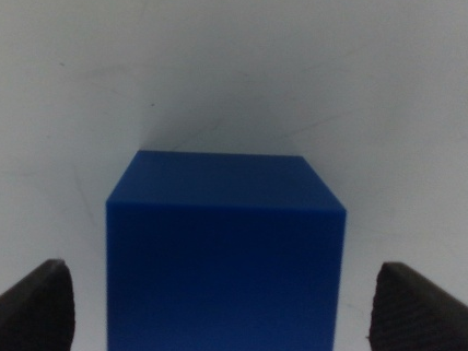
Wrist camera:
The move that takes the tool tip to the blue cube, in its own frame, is 0.1 cm right, 2.5 cm up and 0.7 cm back.
